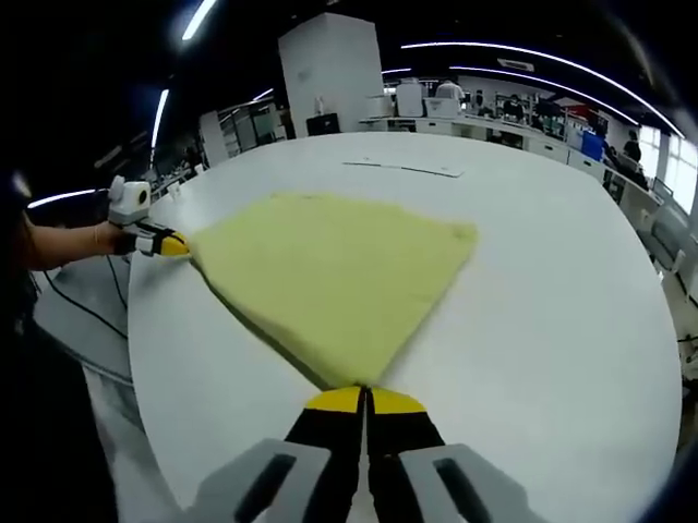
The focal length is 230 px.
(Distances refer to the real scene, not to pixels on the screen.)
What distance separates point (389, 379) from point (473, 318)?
7.9cm

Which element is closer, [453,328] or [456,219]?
[453,328]

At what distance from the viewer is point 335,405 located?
8.9 centimetres

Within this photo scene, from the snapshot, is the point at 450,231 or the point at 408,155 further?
the point at 408,155

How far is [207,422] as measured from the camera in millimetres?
115

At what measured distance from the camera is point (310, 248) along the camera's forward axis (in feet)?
0.771

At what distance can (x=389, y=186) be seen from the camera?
0.369 metres

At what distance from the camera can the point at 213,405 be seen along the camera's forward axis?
0.413ft

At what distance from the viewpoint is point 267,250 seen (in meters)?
0.256

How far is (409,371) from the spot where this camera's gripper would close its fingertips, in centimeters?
2.2

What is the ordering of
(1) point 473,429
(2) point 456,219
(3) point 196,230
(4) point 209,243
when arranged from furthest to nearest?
(3) point 196,230 → (4) point 209,243 → (2) point 456,219 → (1) point 473,429

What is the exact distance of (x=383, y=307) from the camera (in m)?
0.162

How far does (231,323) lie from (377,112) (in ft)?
9.162

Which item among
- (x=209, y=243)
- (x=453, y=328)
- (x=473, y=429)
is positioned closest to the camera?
(x=473, y=429)

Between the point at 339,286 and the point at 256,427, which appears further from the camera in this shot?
the point at 339,286

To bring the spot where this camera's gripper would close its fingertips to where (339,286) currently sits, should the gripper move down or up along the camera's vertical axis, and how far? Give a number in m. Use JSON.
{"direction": "up", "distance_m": 0.051}

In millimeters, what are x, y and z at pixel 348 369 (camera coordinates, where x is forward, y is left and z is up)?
(128, 7, -52)

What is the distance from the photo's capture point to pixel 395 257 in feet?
0.673

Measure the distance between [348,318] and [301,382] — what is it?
55 millimetres

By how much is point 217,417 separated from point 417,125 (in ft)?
8.458

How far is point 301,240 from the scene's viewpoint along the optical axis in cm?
26.0

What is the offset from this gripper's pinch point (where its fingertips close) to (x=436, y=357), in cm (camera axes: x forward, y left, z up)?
(1.3, -3.9, 0.4)

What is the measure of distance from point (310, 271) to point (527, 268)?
213 millimetres

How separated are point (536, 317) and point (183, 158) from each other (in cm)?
648.1

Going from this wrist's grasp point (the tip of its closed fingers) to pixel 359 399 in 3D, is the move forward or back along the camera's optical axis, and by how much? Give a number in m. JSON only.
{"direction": "back", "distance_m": 0.030}

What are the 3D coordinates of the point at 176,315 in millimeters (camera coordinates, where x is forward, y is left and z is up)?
(203, 215, -41)

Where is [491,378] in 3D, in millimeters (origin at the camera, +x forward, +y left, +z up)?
(121, -84, -63)
